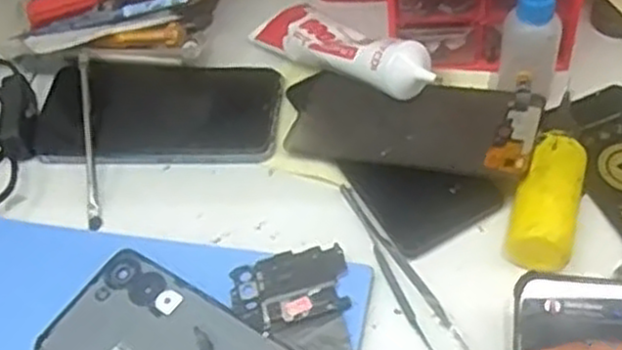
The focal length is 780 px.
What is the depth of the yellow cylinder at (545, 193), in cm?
44.2
